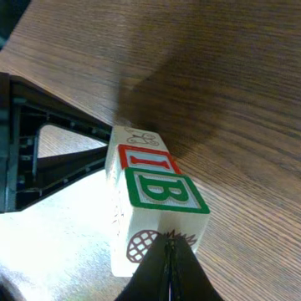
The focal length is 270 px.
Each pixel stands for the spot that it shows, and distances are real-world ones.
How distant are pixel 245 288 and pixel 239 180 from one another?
0.06 metres

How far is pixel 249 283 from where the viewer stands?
148 millimetres

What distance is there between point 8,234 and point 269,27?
14.66 inches

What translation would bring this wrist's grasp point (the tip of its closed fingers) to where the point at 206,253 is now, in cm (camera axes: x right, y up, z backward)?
(2.8, -2.9, -7.0)

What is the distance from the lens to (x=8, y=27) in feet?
0.36

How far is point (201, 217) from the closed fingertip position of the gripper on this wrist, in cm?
1.7

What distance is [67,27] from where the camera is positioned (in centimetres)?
22.9

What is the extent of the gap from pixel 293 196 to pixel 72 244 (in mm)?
208

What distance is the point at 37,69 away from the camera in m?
0.27

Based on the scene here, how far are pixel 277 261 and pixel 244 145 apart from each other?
0.06 metres

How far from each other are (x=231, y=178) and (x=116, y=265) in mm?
77

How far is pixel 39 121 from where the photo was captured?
0.14m

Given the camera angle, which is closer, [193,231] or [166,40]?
[193,231]

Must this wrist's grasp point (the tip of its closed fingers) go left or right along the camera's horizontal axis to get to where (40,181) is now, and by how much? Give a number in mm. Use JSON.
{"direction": "left", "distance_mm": 69}

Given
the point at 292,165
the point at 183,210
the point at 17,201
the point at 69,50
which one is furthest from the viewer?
the point at 69,50

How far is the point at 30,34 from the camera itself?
0.876 feet

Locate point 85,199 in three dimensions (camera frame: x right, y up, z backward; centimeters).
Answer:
(-5.6, -4.2, -23.9)

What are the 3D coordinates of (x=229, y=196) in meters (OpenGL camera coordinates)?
(0.045, -0.026, -0.150)

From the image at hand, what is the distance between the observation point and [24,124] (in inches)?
5.34

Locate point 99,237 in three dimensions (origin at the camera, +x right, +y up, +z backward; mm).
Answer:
(-43, -74, -233)

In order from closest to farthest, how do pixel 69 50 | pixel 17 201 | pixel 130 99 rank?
1. pixel 17 201
2. pixel 130 99
3. pixel 69 50

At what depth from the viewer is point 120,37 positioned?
0.19m

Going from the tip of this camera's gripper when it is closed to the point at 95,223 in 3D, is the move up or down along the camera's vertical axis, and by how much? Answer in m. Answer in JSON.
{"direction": "down", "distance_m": 0.027}

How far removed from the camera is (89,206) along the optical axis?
23.7 centimetres

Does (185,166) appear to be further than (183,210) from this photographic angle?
Yes

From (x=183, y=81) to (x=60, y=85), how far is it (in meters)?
0.13

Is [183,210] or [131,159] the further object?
[131,159]
